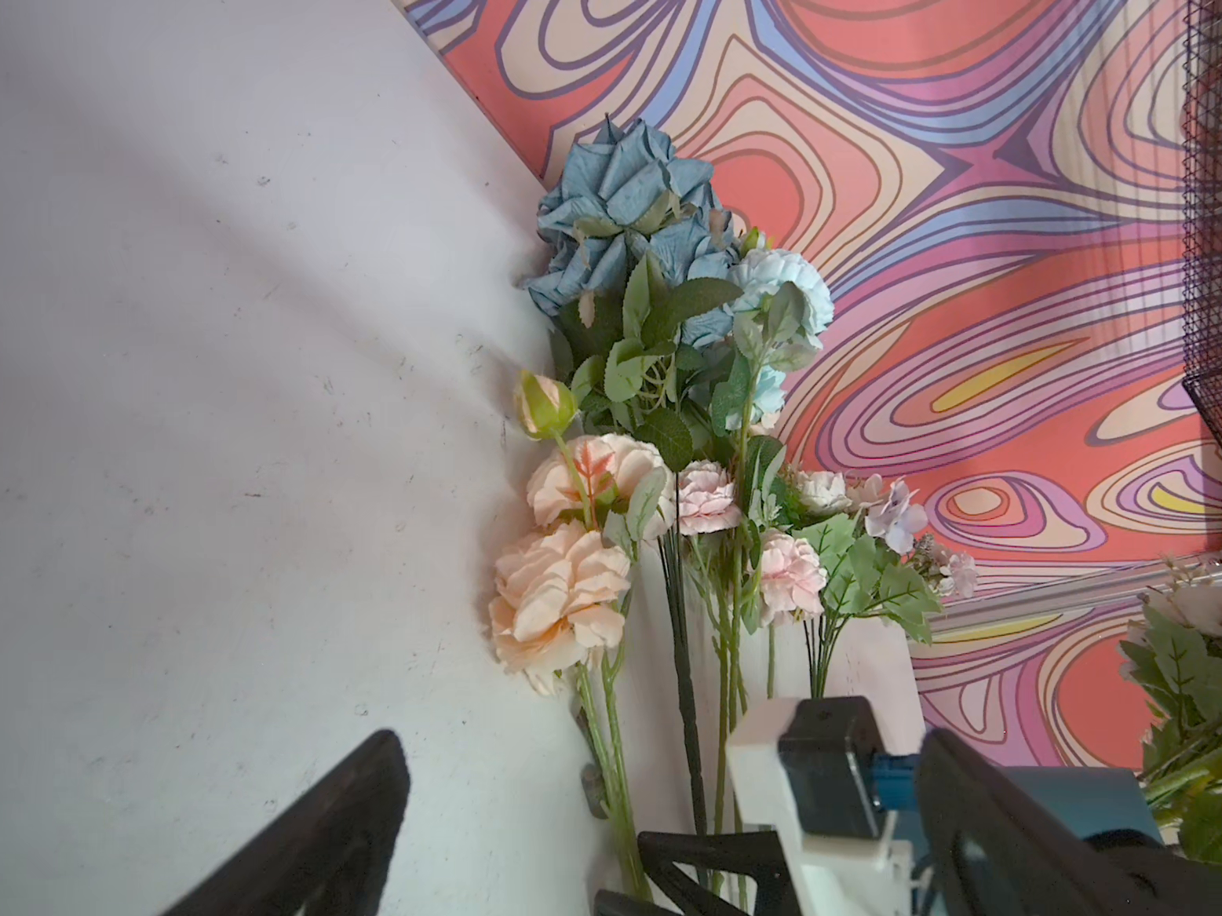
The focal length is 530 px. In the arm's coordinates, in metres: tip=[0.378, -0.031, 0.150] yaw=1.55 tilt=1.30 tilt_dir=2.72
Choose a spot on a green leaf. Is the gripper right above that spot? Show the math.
Green leaf: pixel (669, 429)
Going straight down, the gripper lands at: (288, 814)
Error right in the image ≈ 0.108 m
Error up in the image ≈ 0.178 m
Image right, in the arm's axes = (cos(yaw), sin(yaw)) = (cos(1.55), sin(1.55)) = (0.021, 1.000)
Image up, in the arm's axes = (-sin(yaw), cos(yaw)) = (-1.000, 0.021)
Move = error right × image right + error up × image up = 0.108 × (0.021, 1.000) + 0.178 × (-1.000, 0.021) = (-0.176, 0.112) m
Target = tip + move = (0.378, -0.031) + (-0.176, 0.112) = (0.202, 0.081) m
Distance to move = √((-0.176)² + 0.112²) = 0.209 m
Lined up (within 0.02 m)? 0.209 ≥ 0.02, so no
